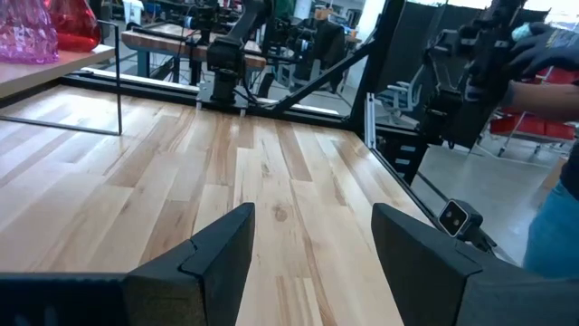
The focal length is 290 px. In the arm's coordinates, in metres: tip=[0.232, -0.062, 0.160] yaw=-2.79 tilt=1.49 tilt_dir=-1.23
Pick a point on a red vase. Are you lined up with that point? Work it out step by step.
Red vase: at (73, 17)
Where the gripper would land if it went straight down: below the picture
Offset right in the picture ≈ -0.300 m
Offset up in the picture ≈ 0.320 m
Picture right, in the arm's axes = (cos(yaw), sin(yaw)) = (cos(-2.79), sin(-2.79)) = (-0.939, -0.344)
Picture up, in the arm's axes = (-sin(yaw), cos(yaw)) = (0.344, -0.939)
Move = offset right * picture right + offset up * picture up = -0.300 * (-0.939, -0.344) + 0.320 * (0.344, -0.939) = (0.392, -0.197) m
New position = tip + move = (0.232, -0.062) + (0.392, -0.197) = (0.624, -0.259) m
Length of the move = sqrt(0.392^2 + (-0.197)^2) = 0.439 m
Lined up (within 0.02 m)? 0.439 >= 0.02, so no
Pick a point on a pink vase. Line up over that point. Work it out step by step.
Pink vase: at (29, 40)
Where the gripper would land if it went straight down: below the picture
Offset right in the picture ≈ -0.276 m
Offset up in the picture ≈ 0.217 m
Picture right, in the arm's axes = (cos(yaw), sin(yaw)) = (cos(-2.79), sin(-2.79)) = (-0.939, -0.344)
Picture up, in the arm's axes = (-sin(yaw), cos(yaw)) = (0.344, -0.939)
Move = offset right * picture right + offset up * picture up = -0.276 * (-0.939, -0.344) + 0.217 * (0.344, -0.939) = (0.334, -0.109) m
New position = tip + move = (0.232, -0.062) + (0.334, -0.109) = (0.566, -0.171) m
Length of the move = sqrt(0.334^2 + (-0.109)^2) = 0.351 m
Already lined up (within 0.02 m)? 0.351 >= 0.02, so no
